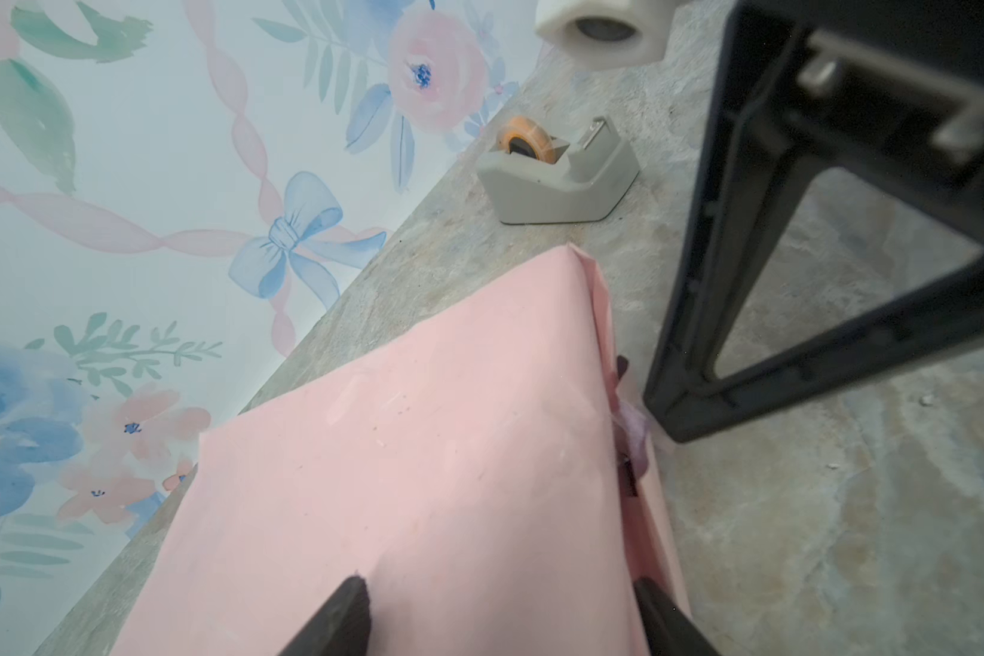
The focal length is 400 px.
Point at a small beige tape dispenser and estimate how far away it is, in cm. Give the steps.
Pixel: (550, 180)
Edges: (476, 170), (638, 169)
Apparent size = sqrt((638 - 476)**2 + (170 - 169)**2) = 162 px
Real size ~ 12.1 cm
Distance = focal length * real size / apparent size = 400 * 12.1 / 162 = 29.9 cm
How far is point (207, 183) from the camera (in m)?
0.408
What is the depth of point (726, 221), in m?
0.079
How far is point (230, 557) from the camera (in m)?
0.150
